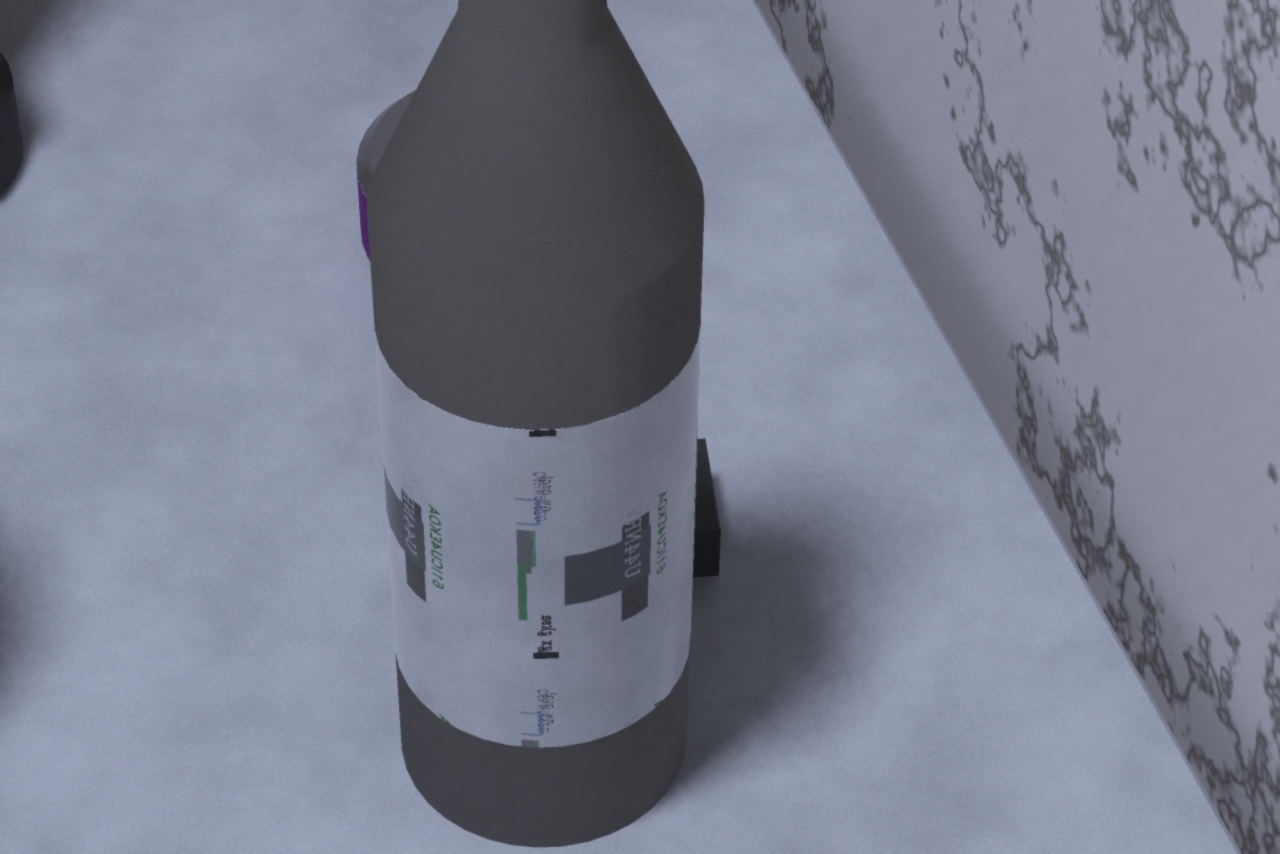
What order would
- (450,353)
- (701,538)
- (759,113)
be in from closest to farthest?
(450,353)
(701,538)
(759,113)

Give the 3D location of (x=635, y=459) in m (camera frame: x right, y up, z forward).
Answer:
(-0.001, -0.007, 0.720)

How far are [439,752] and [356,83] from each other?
0.311 meters

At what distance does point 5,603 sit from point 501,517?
0.670 ft

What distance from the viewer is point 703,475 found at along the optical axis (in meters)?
0.878

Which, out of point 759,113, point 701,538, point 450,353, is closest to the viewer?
point 450,353

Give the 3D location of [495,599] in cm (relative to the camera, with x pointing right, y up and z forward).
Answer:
(-3.4, -4.1, 74.4)

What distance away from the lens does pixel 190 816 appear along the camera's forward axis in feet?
2.669

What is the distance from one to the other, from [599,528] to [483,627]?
0.044m

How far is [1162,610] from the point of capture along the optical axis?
0.871 metres

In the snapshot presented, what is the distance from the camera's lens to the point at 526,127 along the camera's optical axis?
2.177 feet

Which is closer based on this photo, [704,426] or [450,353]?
[450,353]

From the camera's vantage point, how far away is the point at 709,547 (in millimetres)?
868

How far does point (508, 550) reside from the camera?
731mm

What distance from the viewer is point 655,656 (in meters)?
0.775

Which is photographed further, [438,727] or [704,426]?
[704,426]

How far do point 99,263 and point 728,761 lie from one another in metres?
0.274

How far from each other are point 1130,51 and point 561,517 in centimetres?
20.8

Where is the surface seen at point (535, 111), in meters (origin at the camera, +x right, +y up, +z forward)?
(-0.022, 0.067, 0.662)

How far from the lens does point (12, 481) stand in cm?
90.1

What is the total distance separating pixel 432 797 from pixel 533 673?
0.070 metres

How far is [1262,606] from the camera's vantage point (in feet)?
2.638
